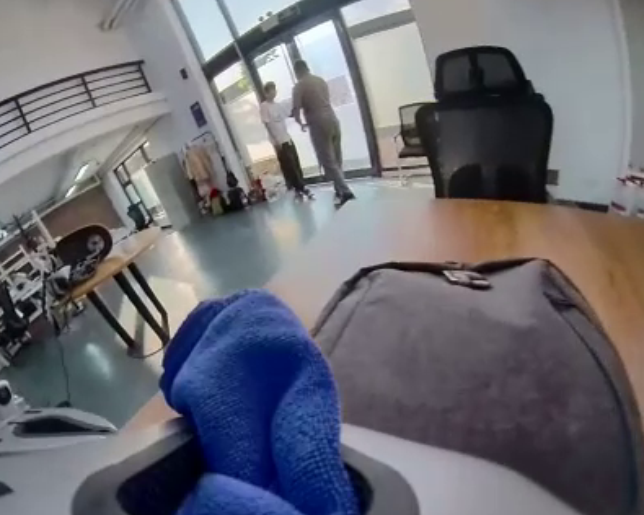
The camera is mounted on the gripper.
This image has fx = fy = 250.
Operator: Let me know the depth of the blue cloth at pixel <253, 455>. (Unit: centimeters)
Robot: 5.1 cm
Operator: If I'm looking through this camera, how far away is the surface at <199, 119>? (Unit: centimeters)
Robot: 423.1 cm
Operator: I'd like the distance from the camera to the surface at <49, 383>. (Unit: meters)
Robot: 1.259 m
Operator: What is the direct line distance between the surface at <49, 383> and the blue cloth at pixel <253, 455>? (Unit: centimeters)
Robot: 306.9 cm
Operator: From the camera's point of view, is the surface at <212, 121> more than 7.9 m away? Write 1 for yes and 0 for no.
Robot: 0
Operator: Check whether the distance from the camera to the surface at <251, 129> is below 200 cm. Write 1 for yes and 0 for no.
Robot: 0
